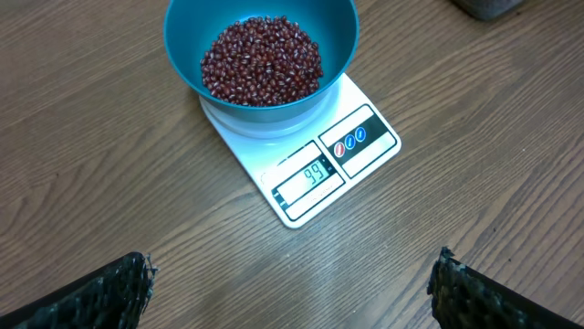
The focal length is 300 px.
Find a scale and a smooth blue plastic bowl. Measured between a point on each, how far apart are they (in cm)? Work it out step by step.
Scale: pixel (307, 155), depth ≈ 30.3 cm
Smooth blue plastic bowl: pixel (199, 18), depth ≈ 28.9 cm
Offset across the image ≈ 17.1 cm
Depth offset = 30.3 − 28.9 = 1.4 cm
Distance = √(offset across the image² + depth offset²) = √(17.1² + 1.4²) = 17.2 cm
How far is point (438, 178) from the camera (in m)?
0.32
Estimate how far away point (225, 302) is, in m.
0.28
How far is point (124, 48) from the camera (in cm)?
36.6
